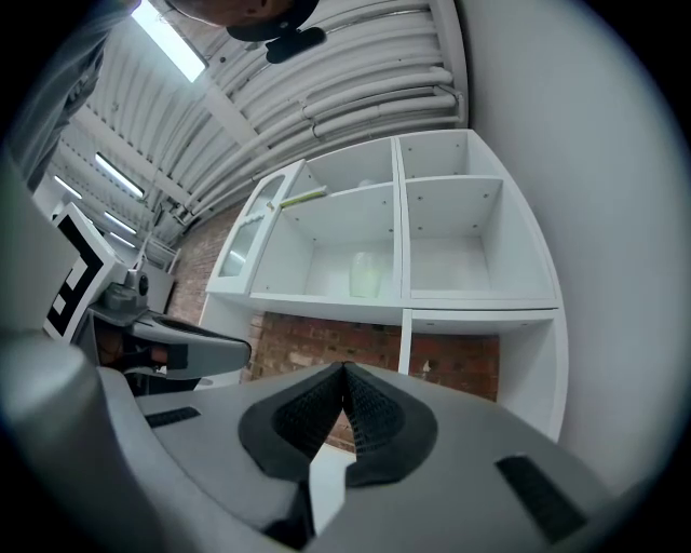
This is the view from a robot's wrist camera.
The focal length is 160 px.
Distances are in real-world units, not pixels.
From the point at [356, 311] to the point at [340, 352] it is 298 mm.
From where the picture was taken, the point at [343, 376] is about 98 mm away.
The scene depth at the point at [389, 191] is 402 mm.
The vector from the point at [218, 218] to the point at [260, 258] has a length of 2104 mm.
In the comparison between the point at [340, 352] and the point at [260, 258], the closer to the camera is the point at [260, 258].
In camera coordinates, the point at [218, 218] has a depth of 1793 mm.
